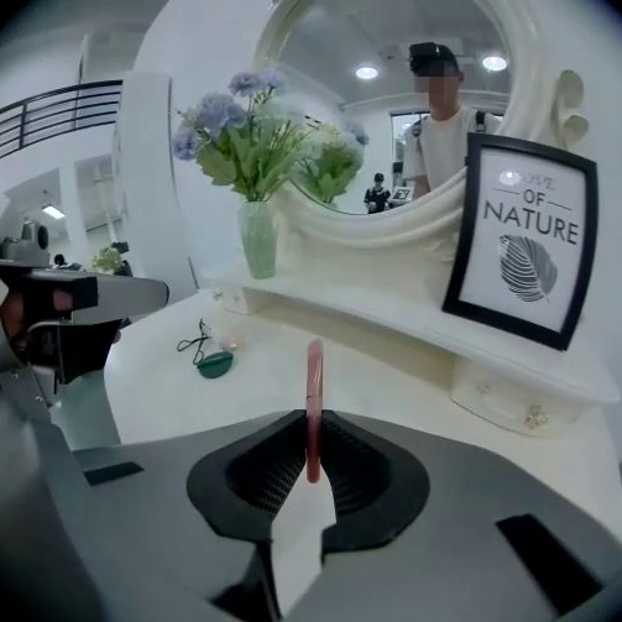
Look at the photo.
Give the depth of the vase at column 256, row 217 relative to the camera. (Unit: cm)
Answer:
Roughly 26.0 cm from the viewpoint.
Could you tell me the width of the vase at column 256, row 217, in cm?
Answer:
That'd be about 5.6 cm.
